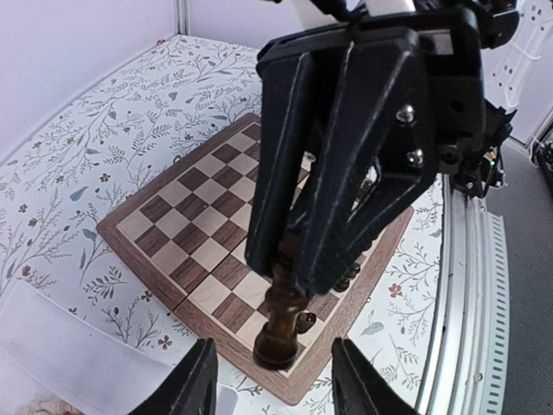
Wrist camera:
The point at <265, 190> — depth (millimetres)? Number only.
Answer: 94
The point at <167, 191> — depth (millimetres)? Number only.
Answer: 341
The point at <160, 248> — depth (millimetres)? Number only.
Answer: 294
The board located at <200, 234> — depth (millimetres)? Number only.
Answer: 309
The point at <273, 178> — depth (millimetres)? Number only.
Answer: 94
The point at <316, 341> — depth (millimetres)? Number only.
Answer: 253
